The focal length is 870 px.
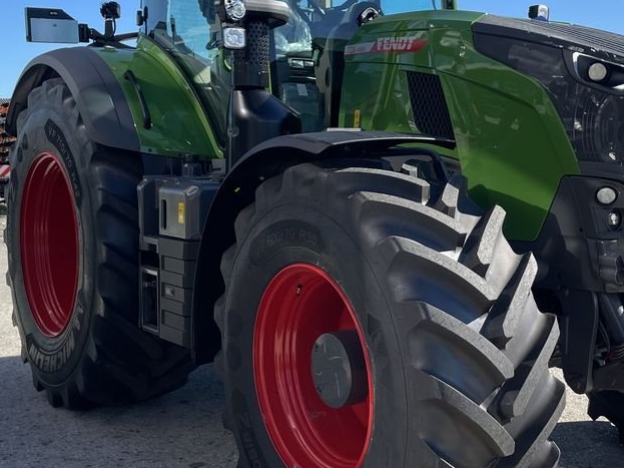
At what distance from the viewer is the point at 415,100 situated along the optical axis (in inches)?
133

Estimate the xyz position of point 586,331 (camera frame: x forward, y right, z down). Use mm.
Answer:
(2965, 948, 338)

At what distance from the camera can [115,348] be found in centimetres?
439

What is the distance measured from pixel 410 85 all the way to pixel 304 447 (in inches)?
55.9

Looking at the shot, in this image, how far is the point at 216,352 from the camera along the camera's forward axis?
12.3 ft

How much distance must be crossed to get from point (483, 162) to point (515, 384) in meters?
0.99

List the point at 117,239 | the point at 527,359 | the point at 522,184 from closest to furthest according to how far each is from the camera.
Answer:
the point at 527,359
the point at 522,184
the point at 117,239

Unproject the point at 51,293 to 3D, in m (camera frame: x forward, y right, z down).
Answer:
(5.42, -1.53, 0.34)

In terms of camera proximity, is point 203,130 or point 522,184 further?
point 203,130

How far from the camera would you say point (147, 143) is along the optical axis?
14.6 feet

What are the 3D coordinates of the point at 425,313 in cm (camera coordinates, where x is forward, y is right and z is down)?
(238, 31, 21)

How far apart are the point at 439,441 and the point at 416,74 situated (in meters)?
1.55

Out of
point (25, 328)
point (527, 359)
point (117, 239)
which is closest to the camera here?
point (527, 359)

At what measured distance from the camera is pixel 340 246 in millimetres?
2694

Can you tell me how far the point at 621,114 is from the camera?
292cm

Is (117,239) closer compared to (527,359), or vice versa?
(527,359)

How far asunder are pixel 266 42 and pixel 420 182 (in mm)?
1371

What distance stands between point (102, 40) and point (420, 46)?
10.2 feet

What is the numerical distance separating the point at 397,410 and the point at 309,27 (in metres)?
2.14

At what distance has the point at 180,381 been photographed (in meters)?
4.76

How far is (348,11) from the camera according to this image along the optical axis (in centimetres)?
410

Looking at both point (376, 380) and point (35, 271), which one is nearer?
point (376, 380)

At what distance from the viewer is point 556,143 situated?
2.94 metres
